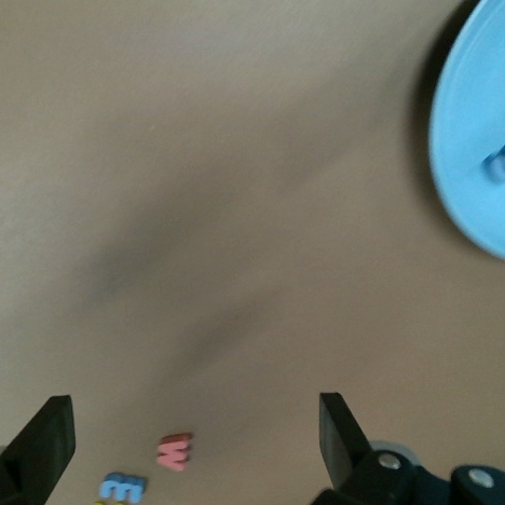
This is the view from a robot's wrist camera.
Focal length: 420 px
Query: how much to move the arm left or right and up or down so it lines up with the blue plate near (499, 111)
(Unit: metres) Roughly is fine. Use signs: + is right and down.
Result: (0.18, -0.13)
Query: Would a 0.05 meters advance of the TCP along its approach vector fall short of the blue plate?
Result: yes
